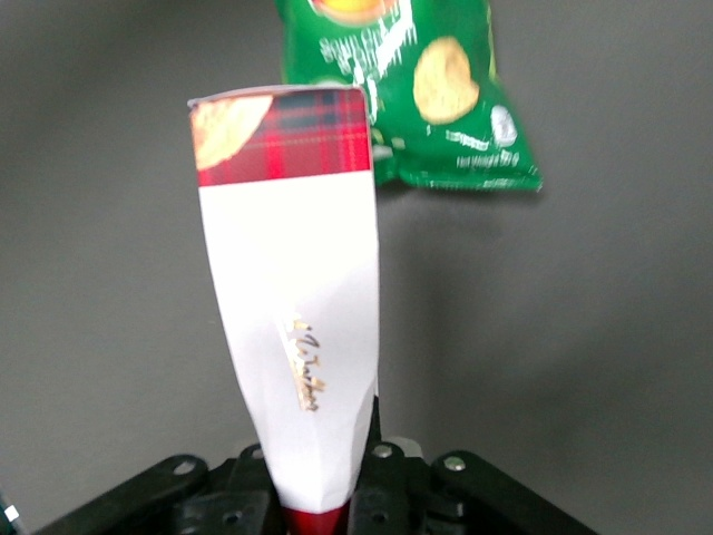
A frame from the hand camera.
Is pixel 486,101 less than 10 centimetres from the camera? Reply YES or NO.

NO

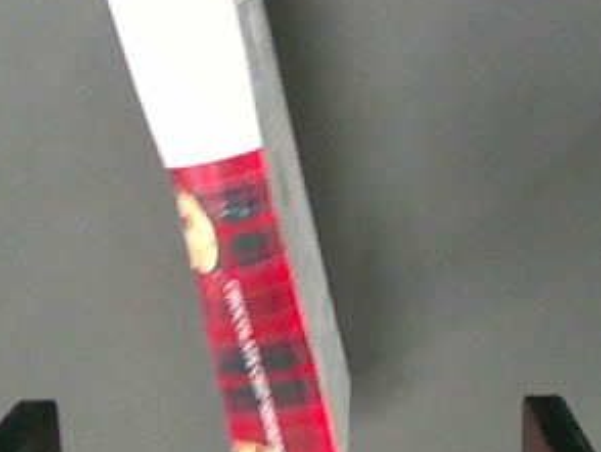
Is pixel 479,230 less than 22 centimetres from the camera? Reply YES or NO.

NO

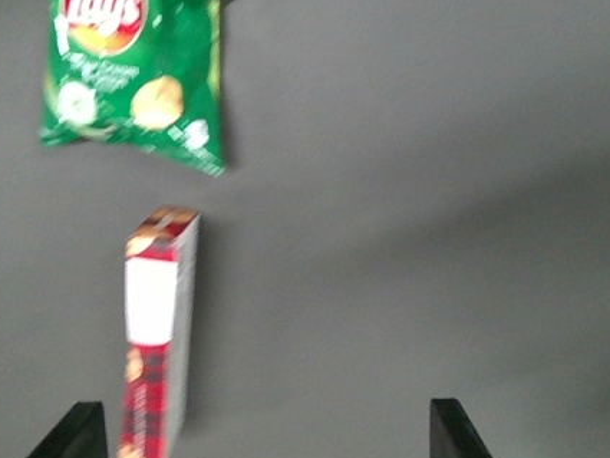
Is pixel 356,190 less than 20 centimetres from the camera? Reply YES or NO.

NO

